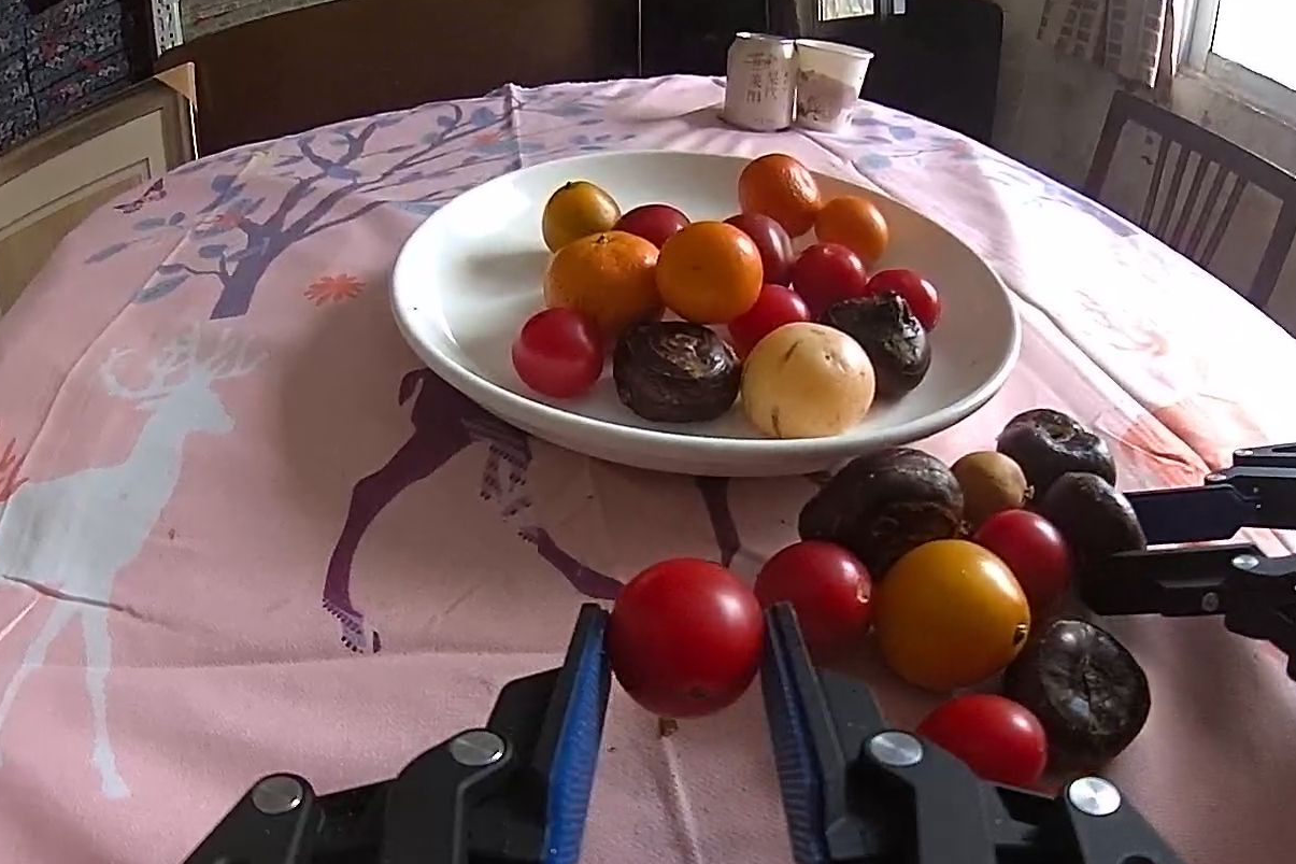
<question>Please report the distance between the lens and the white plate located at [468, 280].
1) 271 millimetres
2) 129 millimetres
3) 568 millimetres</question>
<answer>1) 271 millimetres</answer>
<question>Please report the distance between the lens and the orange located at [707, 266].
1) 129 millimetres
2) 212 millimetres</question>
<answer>2) 212 millimetres</answer>
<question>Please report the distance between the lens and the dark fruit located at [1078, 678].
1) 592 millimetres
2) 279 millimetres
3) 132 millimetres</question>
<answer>3) 132 millimetres</answer>
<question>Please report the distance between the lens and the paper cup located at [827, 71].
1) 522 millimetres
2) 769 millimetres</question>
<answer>1) 522 millimetres</answer>
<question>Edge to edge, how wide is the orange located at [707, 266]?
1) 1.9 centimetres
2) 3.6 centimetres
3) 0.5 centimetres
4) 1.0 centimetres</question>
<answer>2) 3.6 centimetres</answer>
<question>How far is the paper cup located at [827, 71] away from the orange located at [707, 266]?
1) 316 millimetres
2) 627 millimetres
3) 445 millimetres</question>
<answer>3) 445 millimetres</answer>
